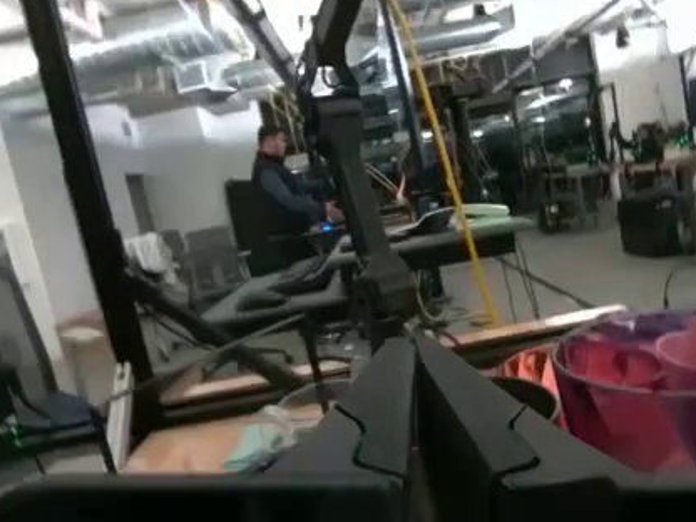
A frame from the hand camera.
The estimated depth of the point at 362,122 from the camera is 78 cm.
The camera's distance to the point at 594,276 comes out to 461 cm.
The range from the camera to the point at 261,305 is 123 cm.
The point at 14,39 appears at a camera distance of 397 cm.
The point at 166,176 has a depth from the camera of 478 cm.
